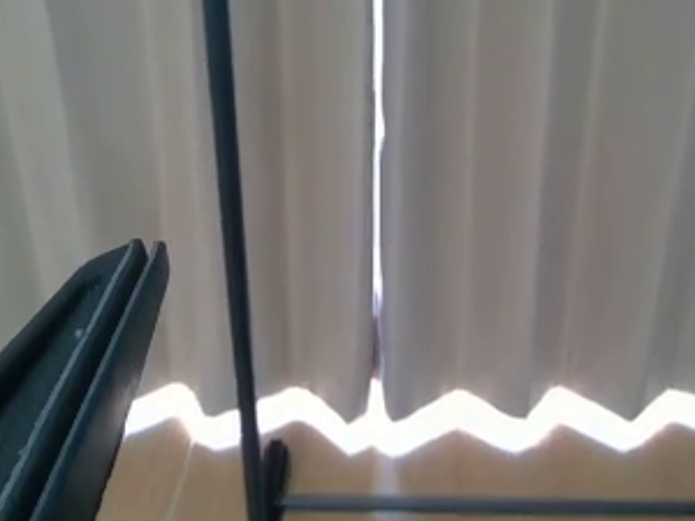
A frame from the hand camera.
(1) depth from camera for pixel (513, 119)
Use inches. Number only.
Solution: 36.4
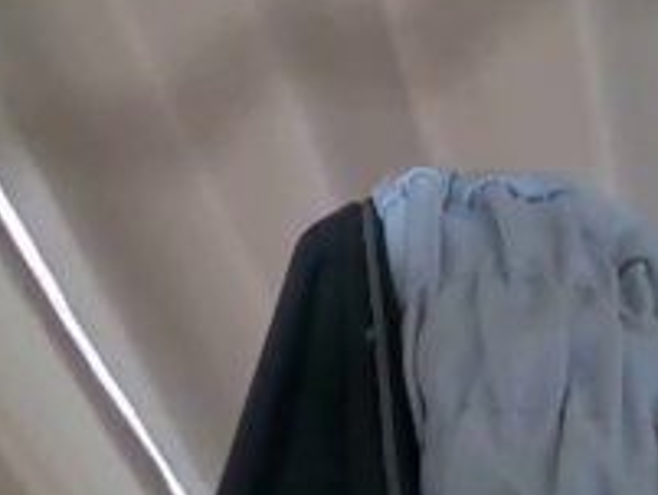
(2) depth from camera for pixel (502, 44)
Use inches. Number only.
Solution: 26.3
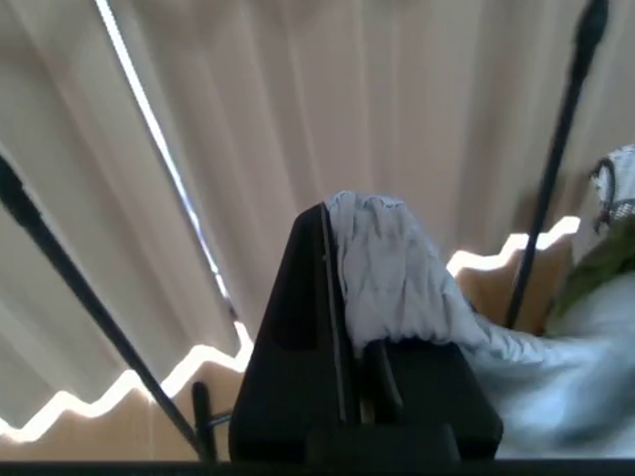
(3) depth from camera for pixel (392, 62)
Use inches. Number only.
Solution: 30.5
